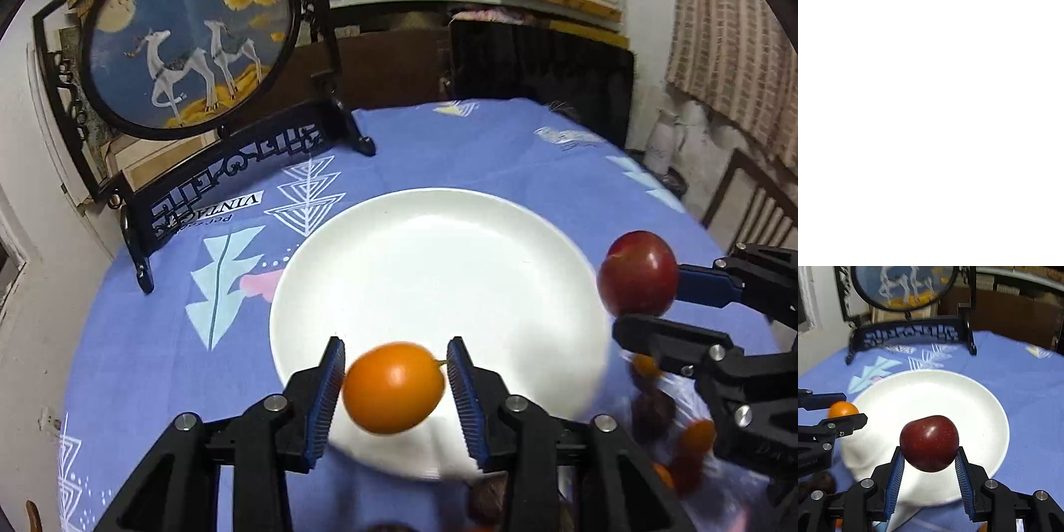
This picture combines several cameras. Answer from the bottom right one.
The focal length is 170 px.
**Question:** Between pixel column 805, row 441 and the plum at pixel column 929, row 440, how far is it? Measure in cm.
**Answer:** Approximately 9.4 centimeters

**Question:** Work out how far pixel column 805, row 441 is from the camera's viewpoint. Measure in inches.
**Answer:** Approximately 4.0 inches

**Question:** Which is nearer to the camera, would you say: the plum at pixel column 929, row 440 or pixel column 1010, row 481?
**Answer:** The plum at pixel column 929, row 440

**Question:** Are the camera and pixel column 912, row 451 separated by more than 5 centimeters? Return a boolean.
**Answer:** True

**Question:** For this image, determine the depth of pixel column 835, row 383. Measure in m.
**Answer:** Approximately 0.398 meters

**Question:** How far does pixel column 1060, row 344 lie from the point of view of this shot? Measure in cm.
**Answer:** Approximately 80.6 centimeters

